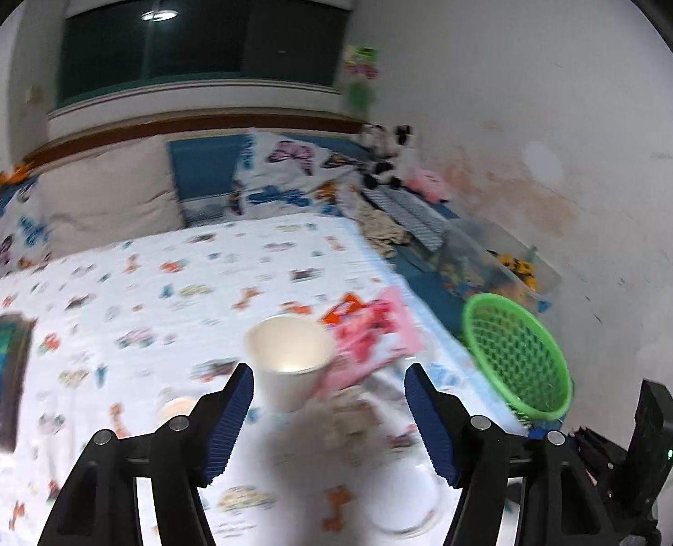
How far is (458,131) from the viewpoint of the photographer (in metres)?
1.101

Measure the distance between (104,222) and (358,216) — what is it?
102.2 cm

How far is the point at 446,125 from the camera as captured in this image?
1151 mm

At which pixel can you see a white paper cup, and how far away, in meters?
(289, 361), 0.250 meters

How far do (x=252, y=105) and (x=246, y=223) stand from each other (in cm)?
149.4

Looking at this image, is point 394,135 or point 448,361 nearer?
point 448,361

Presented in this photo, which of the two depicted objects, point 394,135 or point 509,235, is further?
point 394,135

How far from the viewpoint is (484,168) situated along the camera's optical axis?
1.039m

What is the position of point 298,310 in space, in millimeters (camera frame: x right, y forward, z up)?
(-51, 378, -51)

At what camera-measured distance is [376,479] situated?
21.3cm

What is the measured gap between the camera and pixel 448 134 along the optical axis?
115.6 cm

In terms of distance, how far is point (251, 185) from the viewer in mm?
1085

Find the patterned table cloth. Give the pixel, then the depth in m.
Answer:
(145, 306), 0.322 m

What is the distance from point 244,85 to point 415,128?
3.695 feet

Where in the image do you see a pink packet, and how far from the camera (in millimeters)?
(374, 338), 258 millimeters

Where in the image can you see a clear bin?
(502,264)

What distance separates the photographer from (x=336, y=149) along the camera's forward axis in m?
1.297

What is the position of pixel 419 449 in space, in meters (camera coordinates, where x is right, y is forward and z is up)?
(0.090, 0.244, -0.183)

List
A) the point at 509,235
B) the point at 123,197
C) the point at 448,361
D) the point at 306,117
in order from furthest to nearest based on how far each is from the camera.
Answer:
1. the point at 306,117
2. the point at 509,235
3. the point at 123,197
4. the point at 448,361

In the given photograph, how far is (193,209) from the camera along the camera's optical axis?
108.8 cm

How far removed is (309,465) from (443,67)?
5.157 feet
